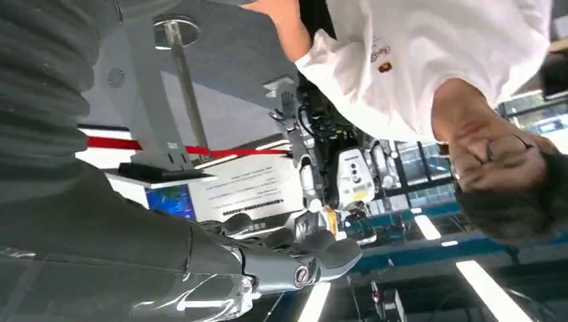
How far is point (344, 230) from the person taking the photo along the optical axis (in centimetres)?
199.8

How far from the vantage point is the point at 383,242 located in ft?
13.04

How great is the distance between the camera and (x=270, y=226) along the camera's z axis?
25.629ft
